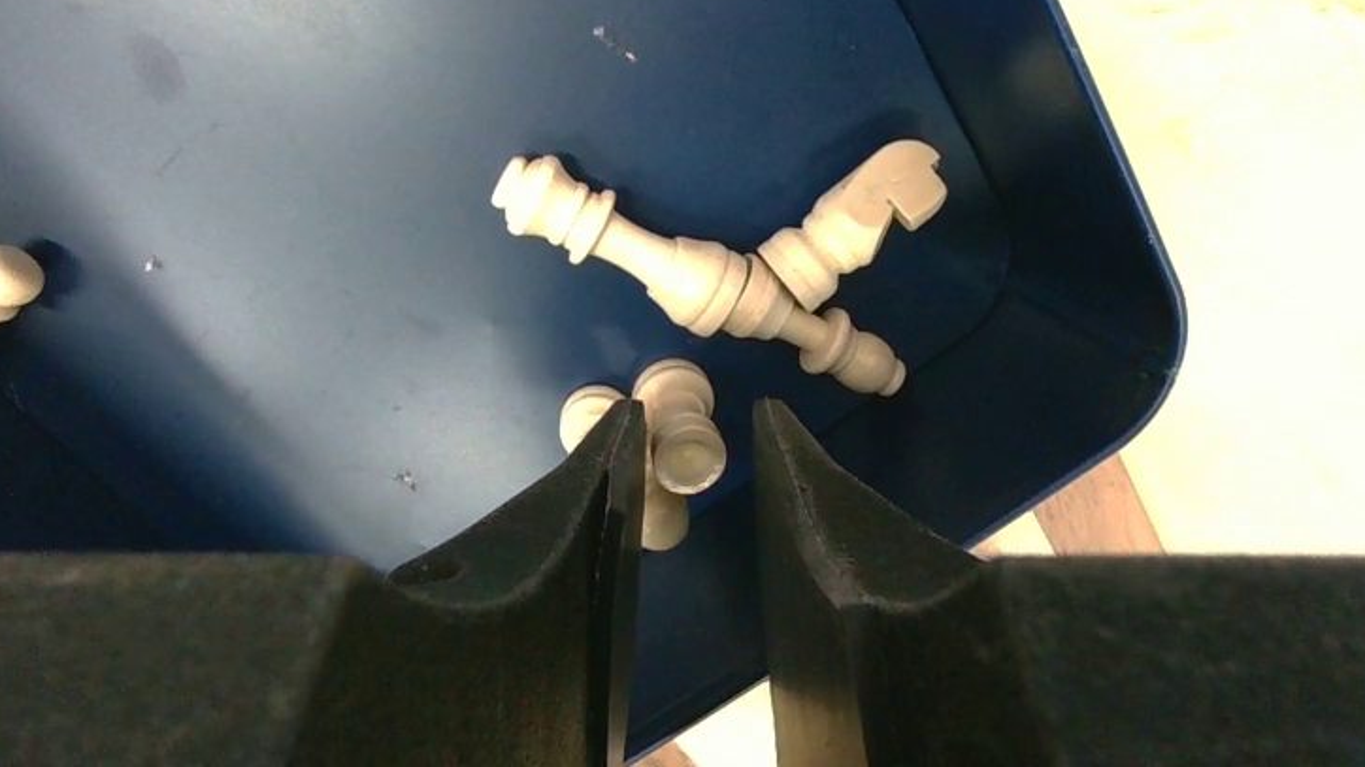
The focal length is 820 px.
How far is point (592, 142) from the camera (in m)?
0.156
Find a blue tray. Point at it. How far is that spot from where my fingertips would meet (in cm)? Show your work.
Where the fingertips would meet: at (698, 411), depth ≈ 15.0 cm
Blue tray: at (249, 51), depth ≈ 14.3 cm
Forward = object depth − fingertip depth = 14.3 − 15.0 = -0.7 cm
Right of the fingertips ≈ -7.9 cm
Down from the fingertips ≈ -6.4 cm
Total distance = √(forward² + right² + down²) = √((-0.7)² + (-7.9)² + (-6.4)²) = 10.2 cm
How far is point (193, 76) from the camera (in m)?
0.142
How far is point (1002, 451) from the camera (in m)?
0.144
